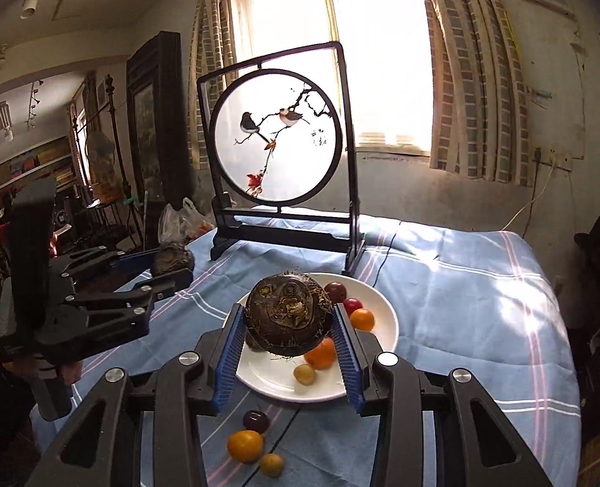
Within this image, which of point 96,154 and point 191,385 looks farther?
point 96,154

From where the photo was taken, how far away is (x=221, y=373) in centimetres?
7.4

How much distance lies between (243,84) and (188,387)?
21.62 inches

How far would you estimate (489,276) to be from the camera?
42.8cm

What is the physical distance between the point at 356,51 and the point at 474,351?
1.210 meters

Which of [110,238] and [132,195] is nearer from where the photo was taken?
[132,195]

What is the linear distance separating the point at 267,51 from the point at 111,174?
1.884 m

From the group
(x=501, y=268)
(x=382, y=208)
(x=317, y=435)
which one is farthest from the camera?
(x=382, y=208)

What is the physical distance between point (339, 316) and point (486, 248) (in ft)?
1.963

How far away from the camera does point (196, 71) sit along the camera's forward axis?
1.066 m

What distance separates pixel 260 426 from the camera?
9.06 inches

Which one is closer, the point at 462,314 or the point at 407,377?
the point at 407,377

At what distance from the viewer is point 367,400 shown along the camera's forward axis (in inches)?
2.57

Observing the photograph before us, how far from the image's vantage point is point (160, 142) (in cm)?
141.2

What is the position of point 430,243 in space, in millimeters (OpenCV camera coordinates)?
(322, -1, 577)

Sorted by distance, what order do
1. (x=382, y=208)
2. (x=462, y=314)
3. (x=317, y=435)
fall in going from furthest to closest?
(x=382, y=208) > (x=462, y=314) > (x=317, y=435)

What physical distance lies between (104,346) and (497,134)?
1081mm

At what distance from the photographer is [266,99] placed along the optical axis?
0.459m

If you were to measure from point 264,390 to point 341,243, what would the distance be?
346 mm

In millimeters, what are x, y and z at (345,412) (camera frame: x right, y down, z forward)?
(55, 198, 253)

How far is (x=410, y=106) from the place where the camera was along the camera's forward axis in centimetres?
92.0

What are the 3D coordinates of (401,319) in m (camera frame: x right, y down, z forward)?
(0.166, 0.123, 0.383)

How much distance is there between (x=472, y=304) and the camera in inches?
14.70
